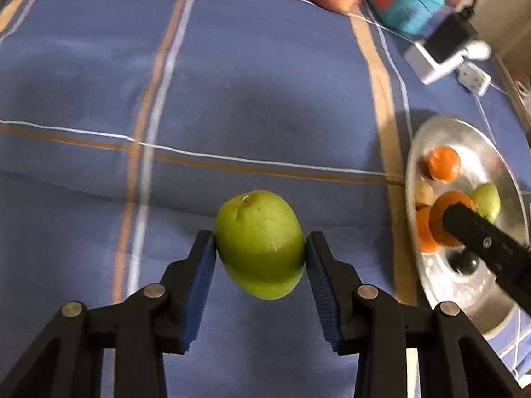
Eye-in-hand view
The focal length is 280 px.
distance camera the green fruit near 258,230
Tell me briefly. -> Maybe 0.108 metres.
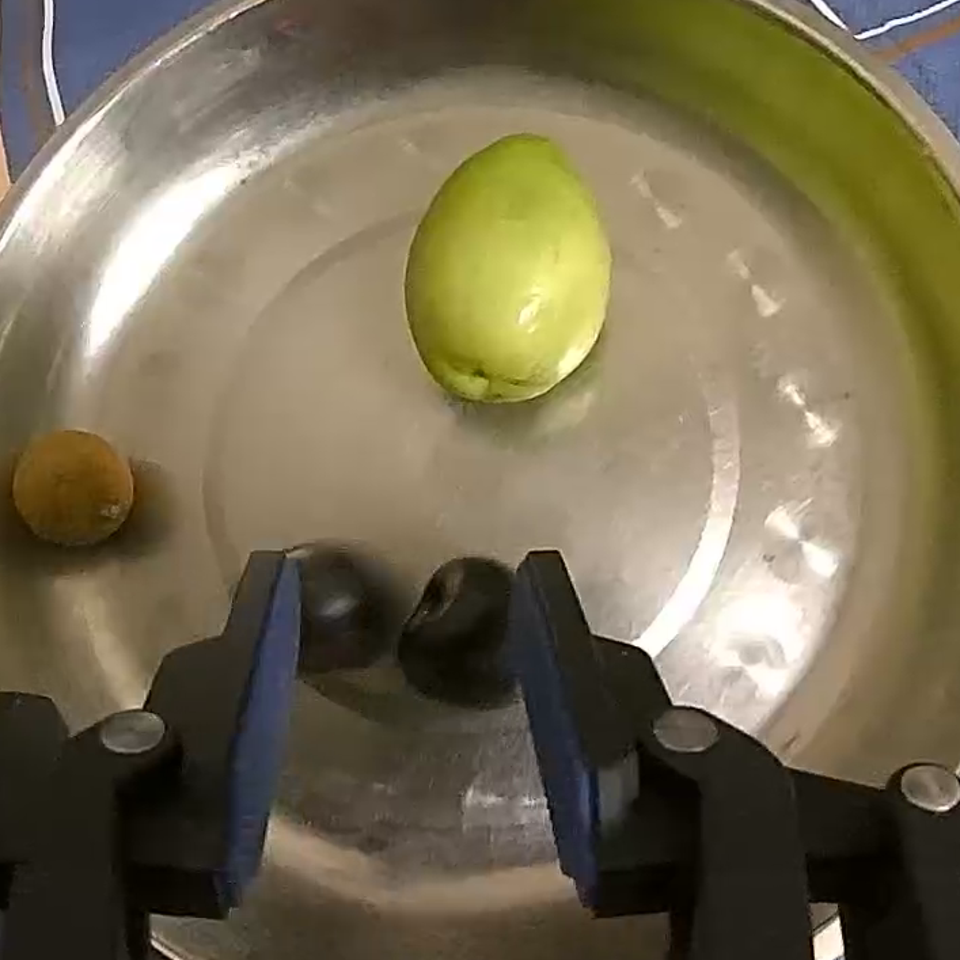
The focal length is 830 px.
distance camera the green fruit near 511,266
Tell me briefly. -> Maybe 0.145 metres.
